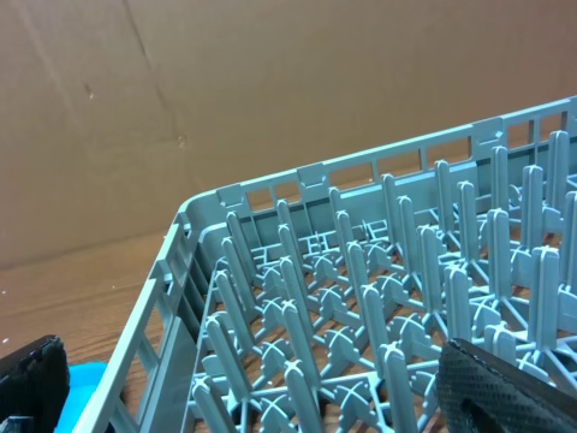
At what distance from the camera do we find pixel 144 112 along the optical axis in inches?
22.15

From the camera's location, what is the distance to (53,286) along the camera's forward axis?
22.24 inches

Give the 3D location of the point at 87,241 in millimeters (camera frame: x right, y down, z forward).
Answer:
(-355, 44, 656)

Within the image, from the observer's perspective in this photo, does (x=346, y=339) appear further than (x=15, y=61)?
No

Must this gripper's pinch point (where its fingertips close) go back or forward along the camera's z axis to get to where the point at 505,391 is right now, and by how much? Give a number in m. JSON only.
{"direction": "back", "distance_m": 0.020}

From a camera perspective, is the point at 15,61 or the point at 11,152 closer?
the point at 15,61

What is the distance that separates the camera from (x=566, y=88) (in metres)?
0.57

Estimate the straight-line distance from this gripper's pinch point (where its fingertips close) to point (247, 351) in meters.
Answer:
0.27

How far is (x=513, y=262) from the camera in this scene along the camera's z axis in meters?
0.35

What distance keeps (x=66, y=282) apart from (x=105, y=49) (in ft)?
1.14

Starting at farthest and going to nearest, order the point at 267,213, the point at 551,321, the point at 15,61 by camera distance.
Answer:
1. the point at 15,61
2. the point at 267,213
3. the point at 551,321

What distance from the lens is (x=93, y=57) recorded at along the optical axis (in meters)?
0.53

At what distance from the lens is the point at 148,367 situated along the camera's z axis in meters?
0.27

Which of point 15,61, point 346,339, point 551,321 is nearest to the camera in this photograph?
point 551,321

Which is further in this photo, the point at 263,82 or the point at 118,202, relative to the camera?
the point at 118,202

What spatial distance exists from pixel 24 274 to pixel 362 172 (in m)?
0.59

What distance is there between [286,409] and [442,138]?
1.019 ft

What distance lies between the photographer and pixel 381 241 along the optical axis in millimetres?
450

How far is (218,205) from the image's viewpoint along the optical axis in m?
0.45

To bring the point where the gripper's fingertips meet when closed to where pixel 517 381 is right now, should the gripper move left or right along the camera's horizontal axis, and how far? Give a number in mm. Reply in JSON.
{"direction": "right", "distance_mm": 50}

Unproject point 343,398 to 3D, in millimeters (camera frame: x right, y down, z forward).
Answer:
(37, 127, 275)

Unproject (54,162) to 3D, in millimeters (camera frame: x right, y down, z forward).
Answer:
(-375, -86, 590)

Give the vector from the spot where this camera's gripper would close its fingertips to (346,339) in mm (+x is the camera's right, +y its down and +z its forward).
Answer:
(55, 64, 222)

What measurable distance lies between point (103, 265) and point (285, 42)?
0.43 metres

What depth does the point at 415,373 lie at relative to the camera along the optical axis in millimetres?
282

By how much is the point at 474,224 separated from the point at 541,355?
13.1 centimetres

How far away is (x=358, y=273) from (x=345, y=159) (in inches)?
6.02
